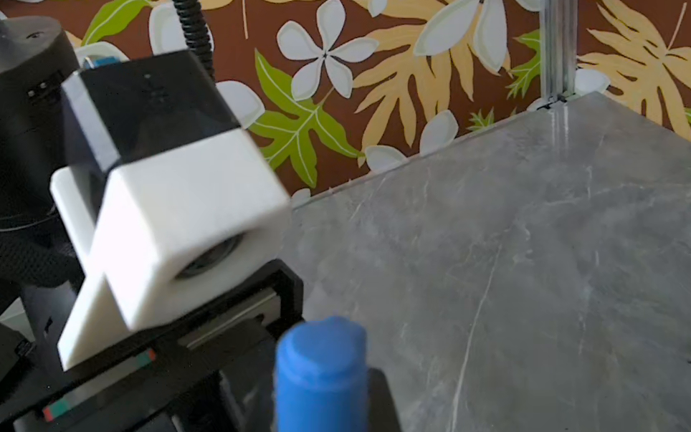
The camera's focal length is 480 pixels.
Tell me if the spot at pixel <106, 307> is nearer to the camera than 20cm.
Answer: Yes.
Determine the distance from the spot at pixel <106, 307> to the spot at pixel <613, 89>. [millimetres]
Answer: 793mm.
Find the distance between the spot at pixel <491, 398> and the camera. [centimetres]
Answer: 47.7cm.
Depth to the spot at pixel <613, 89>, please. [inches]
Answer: 29.0in.
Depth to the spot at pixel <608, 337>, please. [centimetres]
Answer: 49.4cm.
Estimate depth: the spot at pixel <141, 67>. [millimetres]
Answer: 98mm.
